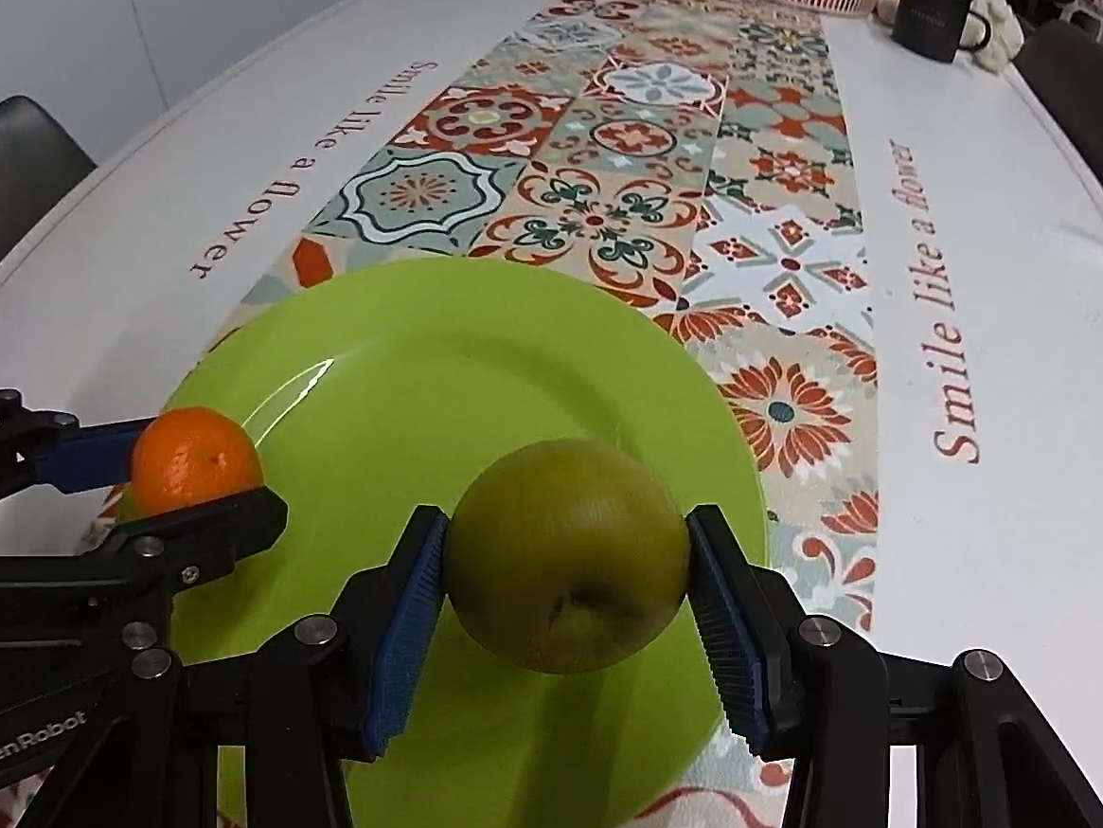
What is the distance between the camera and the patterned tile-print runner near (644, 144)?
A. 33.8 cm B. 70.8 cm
A. 33.8 cm

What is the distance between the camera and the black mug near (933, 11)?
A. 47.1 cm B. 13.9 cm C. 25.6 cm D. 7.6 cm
A. 47.1 cm

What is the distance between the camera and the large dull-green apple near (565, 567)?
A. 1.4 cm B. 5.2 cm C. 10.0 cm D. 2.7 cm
C. 10.0 cm

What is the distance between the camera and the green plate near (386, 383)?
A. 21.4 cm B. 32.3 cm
A. 21.4 cm

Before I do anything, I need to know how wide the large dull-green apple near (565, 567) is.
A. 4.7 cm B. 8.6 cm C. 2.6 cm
A. 4.7 cm

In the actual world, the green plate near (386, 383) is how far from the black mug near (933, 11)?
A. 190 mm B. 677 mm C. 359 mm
B. 677 mm

